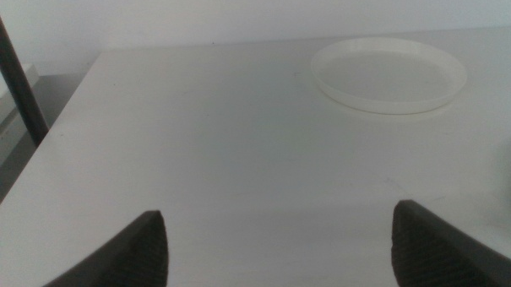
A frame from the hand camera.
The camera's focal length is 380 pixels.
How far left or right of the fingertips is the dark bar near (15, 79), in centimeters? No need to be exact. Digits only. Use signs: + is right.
-26

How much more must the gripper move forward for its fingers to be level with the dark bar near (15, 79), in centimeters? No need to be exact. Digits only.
28

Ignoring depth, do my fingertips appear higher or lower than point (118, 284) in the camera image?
higher

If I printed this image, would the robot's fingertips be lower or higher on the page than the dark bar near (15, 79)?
lower

